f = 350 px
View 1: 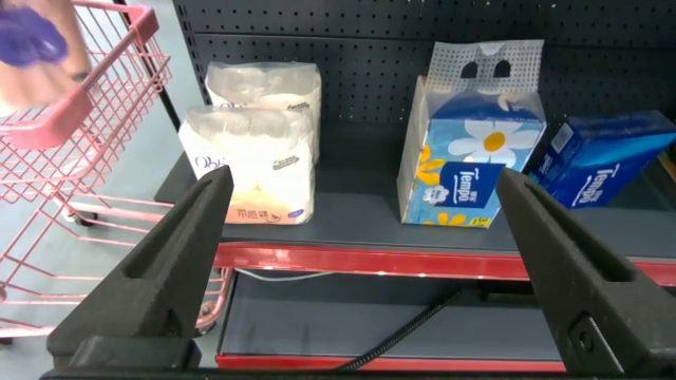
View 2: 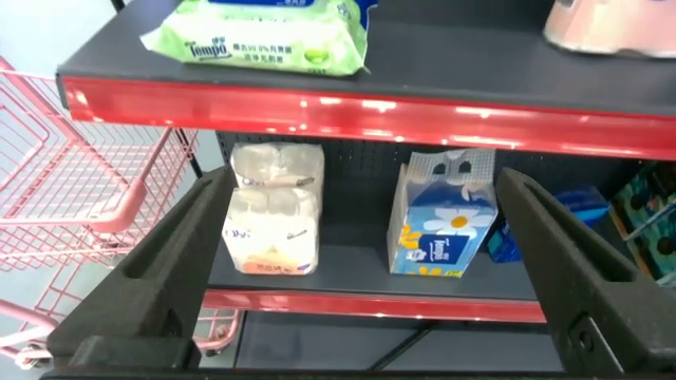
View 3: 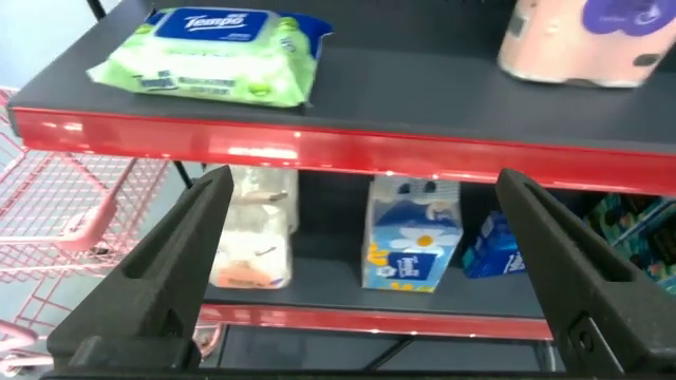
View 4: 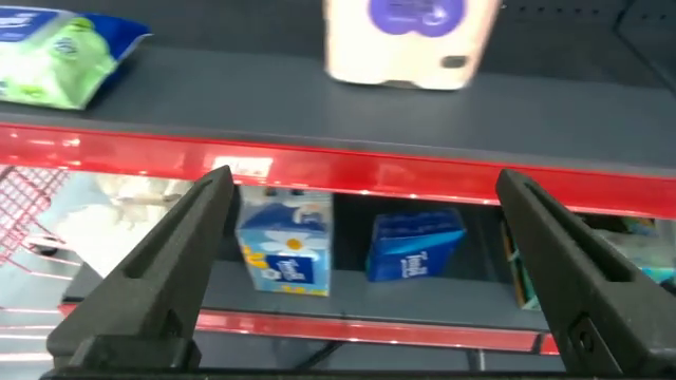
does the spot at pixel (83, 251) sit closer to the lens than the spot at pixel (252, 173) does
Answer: No.
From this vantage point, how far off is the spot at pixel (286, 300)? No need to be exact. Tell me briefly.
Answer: 64 centimeters or so.
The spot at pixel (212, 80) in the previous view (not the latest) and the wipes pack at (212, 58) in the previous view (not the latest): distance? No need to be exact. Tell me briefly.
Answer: Close to 2 centimeters.
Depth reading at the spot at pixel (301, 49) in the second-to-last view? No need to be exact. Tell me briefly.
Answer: The camera is 33 centimeters from the spot at pixel (301, 49) in the second-to-last view.
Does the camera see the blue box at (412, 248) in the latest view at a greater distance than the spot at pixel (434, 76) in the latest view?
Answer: Yes.
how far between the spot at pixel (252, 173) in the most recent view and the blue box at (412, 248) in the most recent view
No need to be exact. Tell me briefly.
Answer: I get 36 centimeters.
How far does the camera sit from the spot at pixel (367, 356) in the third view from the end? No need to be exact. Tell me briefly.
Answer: Estimated at 93 centimeters.
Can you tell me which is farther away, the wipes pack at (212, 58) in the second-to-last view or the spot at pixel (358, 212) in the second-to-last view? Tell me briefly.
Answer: The spot at pixel (358, 212) in the second-to-last view sits farther back.
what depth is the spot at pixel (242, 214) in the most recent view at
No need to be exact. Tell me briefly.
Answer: The depth is 52 centimeters.
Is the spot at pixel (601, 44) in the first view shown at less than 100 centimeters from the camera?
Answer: Yes.
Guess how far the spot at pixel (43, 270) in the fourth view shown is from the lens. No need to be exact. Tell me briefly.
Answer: The depth is 116 centimeters.
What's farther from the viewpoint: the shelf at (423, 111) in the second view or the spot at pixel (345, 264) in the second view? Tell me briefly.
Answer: The more distant is the spot at pixel (345, 264) in the second view.
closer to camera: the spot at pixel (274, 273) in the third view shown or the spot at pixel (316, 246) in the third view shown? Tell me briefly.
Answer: That would be the spot at pixel (274, 273) in the third view shown.
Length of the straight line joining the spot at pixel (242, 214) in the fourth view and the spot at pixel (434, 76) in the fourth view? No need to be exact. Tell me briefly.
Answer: About 33 centimeters, straight-line.
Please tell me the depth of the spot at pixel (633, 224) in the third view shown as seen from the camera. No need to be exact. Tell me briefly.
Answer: Close to 64 centimeters.
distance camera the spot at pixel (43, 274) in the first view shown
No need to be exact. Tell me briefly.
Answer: About 96 centimeters from the camera.
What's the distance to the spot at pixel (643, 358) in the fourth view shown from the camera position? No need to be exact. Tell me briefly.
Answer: Close to 6 centimeters.
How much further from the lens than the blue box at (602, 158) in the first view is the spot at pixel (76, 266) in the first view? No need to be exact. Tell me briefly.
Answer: About 50 centimeters further away.
